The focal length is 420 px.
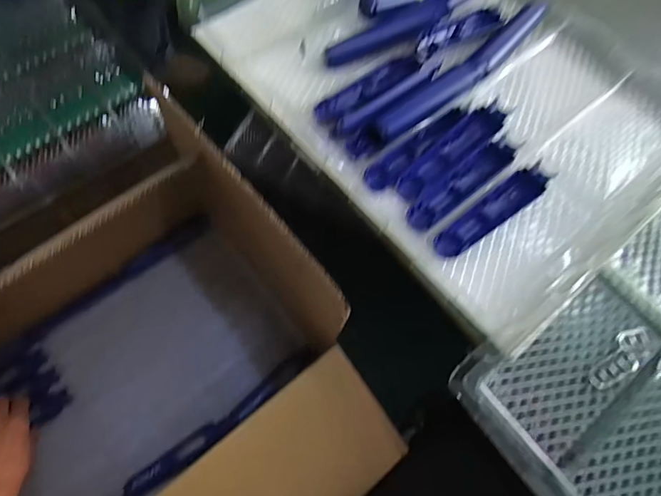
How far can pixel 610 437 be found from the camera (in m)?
0.413

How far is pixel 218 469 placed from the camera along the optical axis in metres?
0.470

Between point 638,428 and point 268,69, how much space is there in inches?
21.42

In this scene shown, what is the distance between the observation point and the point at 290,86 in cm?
51.7

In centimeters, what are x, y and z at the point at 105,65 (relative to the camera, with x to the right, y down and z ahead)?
(-46.6, -37.8, 83.0)

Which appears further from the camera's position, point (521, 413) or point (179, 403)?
point (179, 403)

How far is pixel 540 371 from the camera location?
1.431ft

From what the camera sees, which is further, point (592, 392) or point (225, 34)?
point (225, 34)

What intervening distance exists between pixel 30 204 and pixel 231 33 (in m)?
0.505

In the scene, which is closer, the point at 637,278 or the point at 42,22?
the point at 637,278

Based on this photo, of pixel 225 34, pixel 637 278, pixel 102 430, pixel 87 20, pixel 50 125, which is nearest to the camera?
pixel 637 278

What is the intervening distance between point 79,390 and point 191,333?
19.9 centimetres

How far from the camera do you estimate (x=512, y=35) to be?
60.8cm

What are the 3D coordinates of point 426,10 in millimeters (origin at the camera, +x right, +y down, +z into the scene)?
(122, -307, 555)

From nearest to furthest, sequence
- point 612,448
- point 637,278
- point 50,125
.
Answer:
point 612,448, point 637,278, point 50,125

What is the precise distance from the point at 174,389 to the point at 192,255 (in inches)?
9.30

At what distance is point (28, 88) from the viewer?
0.792m

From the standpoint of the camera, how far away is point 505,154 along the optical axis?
1.680ft

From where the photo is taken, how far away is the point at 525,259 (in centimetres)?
47.5

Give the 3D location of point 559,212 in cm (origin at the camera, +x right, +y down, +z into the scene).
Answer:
(25.9, -4.0, 50.4)

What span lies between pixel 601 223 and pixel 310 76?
37.9 centimetres

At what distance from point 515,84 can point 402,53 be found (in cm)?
15.6

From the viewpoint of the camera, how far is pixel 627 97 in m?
0.595
